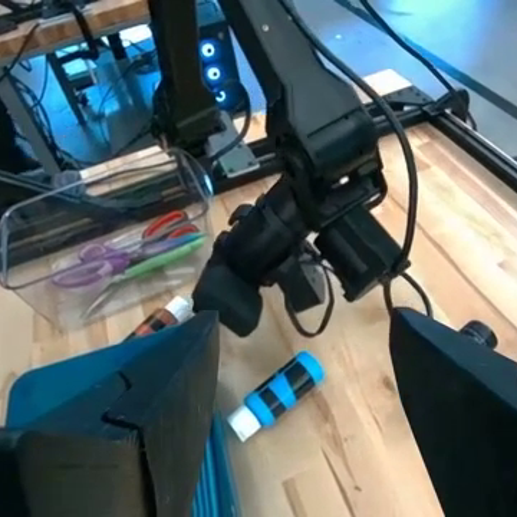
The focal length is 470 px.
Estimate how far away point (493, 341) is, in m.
0.44
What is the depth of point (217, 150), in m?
0.69
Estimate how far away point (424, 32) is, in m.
2.86
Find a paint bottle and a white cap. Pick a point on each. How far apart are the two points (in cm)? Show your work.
Paint bottle: pixel (296, 378), depth ≈ 43.6 cm
White cap: pixel (241, 421), depth ≈ 41.9 cm
Offset across the image ≈ 6.0 cm
Depth offset = 43.6 - 41.9 = 1.7 cm
Total distance = √(offset across the image² + depth offset²) = √(6.0² + 1.7²) = 6.2 cm
